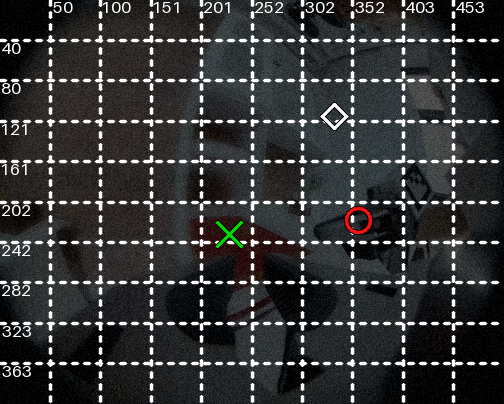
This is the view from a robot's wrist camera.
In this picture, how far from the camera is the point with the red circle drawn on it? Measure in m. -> 0.109 metres
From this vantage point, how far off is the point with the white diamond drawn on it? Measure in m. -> 0.761 metres
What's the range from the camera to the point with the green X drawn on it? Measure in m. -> 0.247 metres
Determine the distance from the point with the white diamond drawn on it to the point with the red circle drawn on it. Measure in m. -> 1.129 metres
